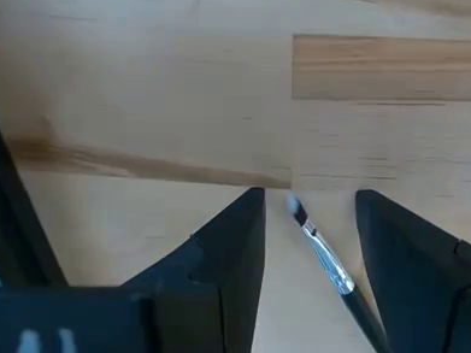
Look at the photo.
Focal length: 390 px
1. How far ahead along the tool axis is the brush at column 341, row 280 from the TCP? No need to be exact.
0.01 m.
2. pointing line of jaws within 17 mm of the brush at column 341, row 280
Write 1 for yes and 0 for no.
0
